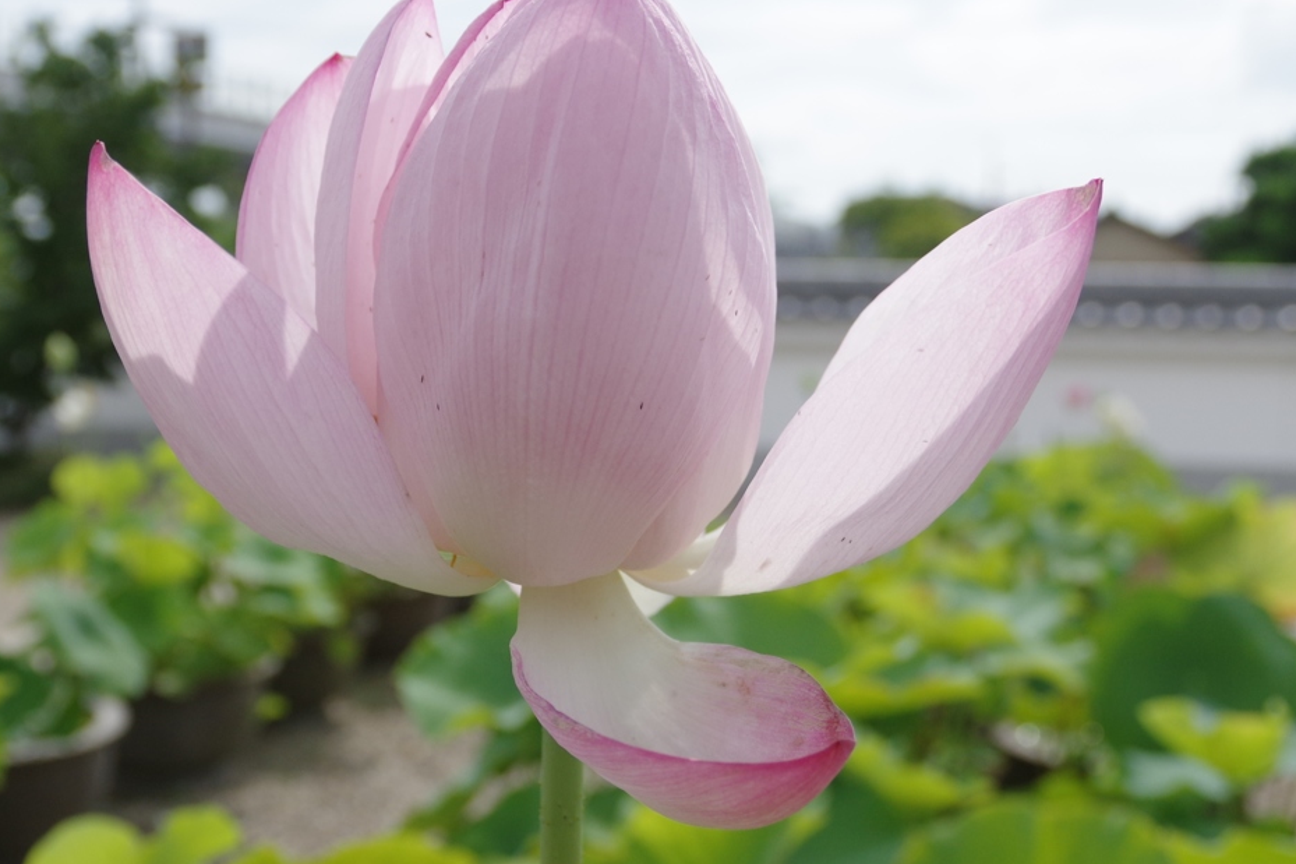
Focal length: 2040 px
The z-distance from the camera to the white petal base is 16 inches.
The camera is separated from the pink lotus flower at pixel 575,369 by 16 inches.
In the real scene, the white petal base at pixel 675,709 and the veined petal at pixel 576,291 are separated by 3 inches, point to point.
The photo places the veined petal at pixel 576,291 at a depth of 16 inches.
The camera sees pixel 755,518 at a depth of 16 inches.
